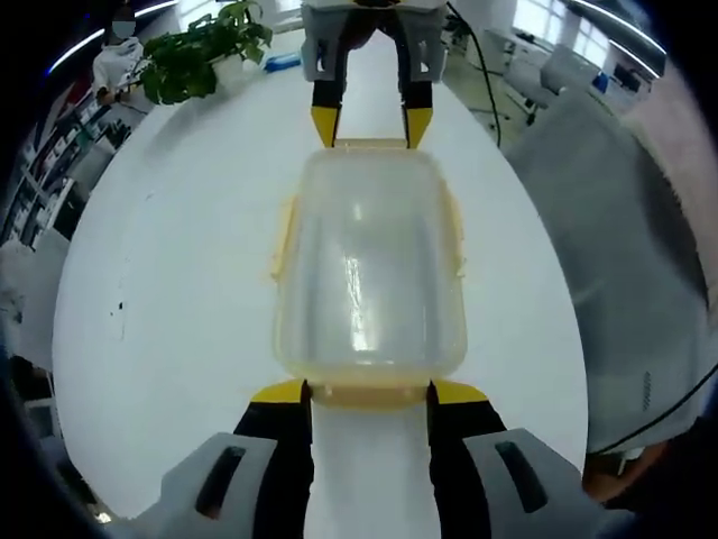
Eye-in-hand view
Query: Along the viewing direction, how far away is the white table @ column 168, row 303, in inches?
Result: 8.1 in
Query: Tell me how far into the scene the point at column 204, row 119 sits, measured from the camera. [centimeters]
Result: 38.0 cm
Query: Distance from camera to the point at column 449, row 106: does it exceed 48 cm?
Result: No
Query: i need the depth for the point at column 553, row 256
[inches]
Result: 8.6 in
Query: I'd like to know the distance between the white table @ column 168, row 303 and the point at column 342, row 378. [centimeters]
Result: 23.9 cm
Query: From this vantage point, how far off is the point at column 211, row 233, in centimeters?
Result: 23.9 cm
